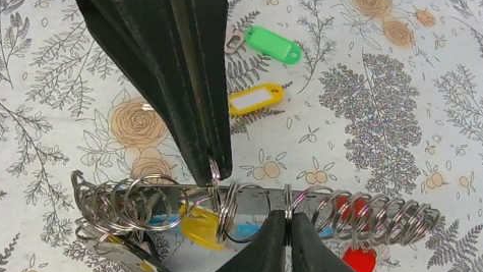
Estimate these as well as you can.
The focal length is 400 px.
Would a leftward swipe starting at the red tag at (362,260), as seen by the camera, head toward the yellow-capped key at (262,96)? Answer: Yes.
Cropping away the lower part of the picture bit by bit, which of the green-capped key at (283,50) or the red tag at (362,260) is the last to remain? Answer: The green-capped key.
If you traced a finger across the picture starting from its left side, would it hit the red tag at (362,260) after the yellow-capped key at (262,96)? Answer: Yes.
